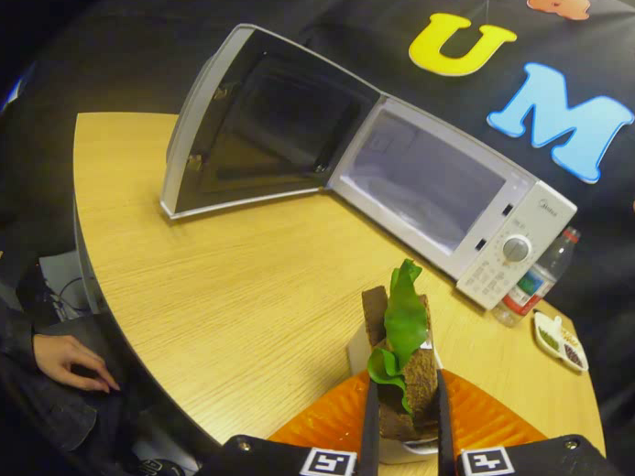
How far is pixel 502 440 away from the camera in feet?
0.197

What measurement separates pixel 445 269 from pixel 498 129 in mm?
499

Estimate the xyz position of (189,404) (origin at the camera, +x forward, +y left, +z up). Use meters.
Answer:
(0.164, 0.100, -0.124)

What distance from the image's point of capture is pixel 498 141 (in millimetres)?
644

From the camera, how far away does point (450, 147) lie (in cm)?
42.5

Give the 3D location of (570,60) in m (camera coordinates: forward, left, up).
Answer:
(0.458, -0.619, 0.602)

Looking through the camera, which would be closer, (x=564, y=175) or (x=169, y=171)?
(x=169, y=171)

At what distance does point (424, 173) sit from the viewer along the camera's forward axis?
0.472 meters

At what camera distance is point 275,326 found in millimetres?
263

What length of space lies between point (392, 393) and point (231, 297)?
19.8 cm

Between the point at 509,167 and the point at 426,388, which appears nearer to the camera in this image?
the point at 426,388

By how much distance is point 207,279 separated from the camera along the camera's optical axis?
0.284 meters

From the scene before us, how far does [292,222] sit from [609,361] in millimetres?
950

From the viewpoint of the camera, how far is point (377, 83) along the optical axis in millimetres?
837

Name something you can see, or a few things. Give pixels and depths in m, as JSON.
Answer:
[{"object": "pale wood-grain table", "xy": [218, 280], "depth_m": 0.289}, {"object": "food", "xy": [406, 353], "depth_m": 0.124}, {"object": "orange ribbed plate", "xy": [484, 417], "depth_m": 0.077}, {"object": "white microwave", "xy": [447, 198], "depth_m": 0.459}]

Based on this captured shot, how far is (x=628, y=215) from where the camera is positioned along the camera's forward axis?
17.51 inches

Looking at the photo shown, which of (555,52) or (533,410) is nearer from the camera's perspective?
(533,410)

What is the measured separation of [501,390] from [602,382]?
68.9 centimetres
